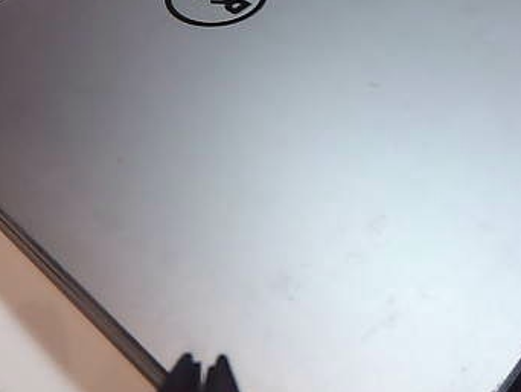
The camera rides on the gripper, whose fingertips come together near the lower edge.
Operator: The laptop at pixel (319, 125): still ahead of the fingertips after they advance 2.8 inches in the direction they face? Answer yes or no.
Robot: yes
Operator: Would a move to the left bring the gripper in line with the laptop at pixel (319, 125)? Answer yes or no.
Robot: no
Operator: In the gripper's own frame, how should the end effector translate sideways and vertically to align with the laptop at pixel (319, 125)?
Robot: right: 0.8 inches / down: 1.3 inches
